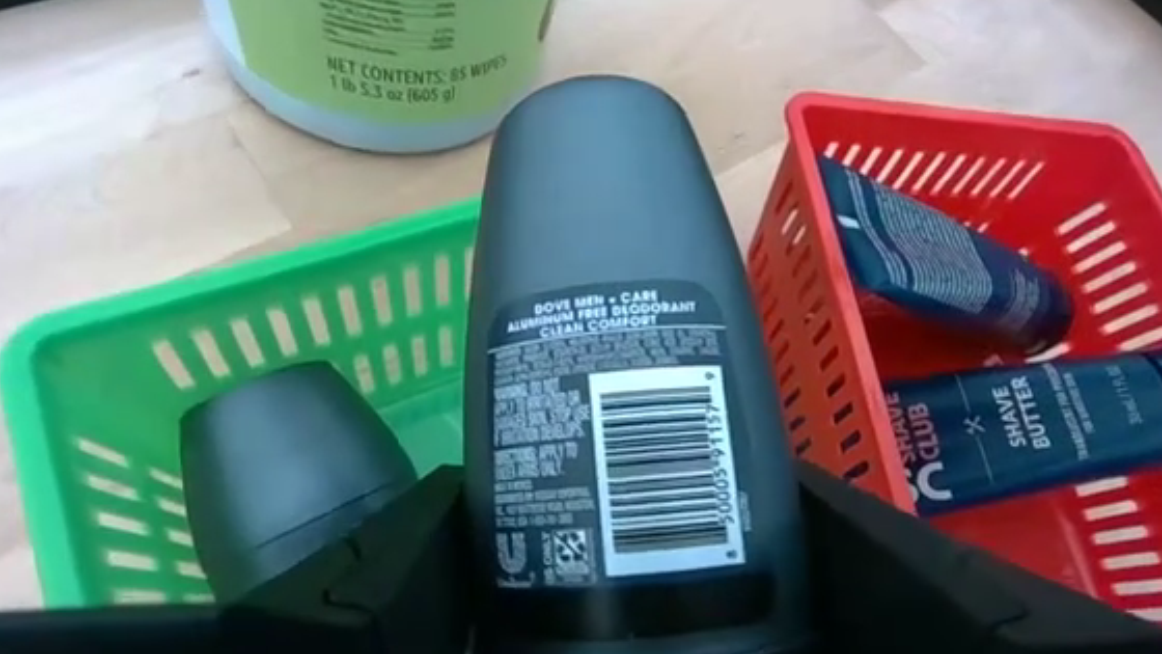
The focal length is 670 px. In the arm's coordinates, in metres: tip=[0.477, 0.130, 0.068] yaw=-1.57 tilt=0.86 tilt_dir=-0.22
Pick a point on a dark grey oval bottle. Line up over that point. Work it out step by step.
Dark grey oval bottle: at (627, 376)
Where the gripper would land: (632, 478)
Offset right in the picture ≈ -0.010 m
Offset up in the picture ≈ 0.003 m
Picture right, in the arm's axes = (cos(yaw), sin(yaw)) = (cos(-1.57), sin(-1.57)) = (0.001, -1.000)
Picture up, in the arm's axes = (-sin(yaw), cos(yaw)) = (1.000, 0.001)
Move = offset right × picture right + offset up × picture up = -0.010 × (0.001, -1.000) + 0.003 × (1.000, 0.001) = (0.003, 0.010) m
New position = tip + move = (0.477, 0.130) + (0.003, 0.010) = (0.480, 0.140) m
Distance to move = √(0.003² + 0.010²) = 0.010 m
Already lined up (within 0.02 m)? 0.010 < 0.02, so yes
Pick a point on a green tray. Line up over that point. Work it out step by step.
Green tray: at (90, 376)
Where the gripper would land: (632, 478)
Offset right in the picture ≈ -0.092 m
Offset up in the picture ≈ 0.019 m
Picture right, in the arm's axes = (cos(yaw), sin(yaw)) = (cos(-1.57), sin(-1.57)) = (0.001, -1.000)
Picture up, in the arm's axes = (-sin(yaw), cos(yaw)) = (1.000, 0.001)
Move = offset right × picture right + offset up × picture up = -0.092 × (0.001, -1.000) + 0.019 × (1.000, 0.001) = (0.019, 0.092) m
New position = tip + move = (0.477, 0.130) + (0.019, 0.092) = (0.496, 0.222) m
Distance to move = √(0.019² + 0.092²) = 0.094 m
Already lined up (within 0.02 m)? 0.094 ≥ 0.02, so no
